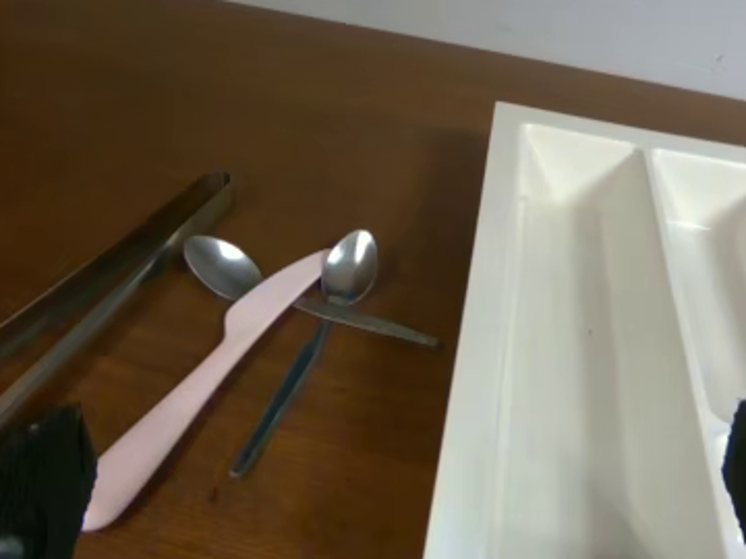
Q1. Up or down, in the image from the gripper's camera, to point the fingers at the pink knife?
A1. Down.

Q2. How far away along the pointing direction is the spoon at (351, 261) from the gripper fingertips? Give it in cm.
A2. 21.2 cm.

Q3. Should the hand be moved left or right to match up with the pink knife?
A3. Left.

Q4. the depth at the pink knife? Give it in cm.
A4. 25.0 cm.

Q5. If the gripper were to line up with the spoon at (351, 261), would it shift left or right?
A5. Left.

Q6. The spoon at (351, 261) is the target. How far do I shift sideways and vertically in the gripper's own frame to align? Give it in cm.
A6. Left by 3.1 cm / down by 10.0 cm.

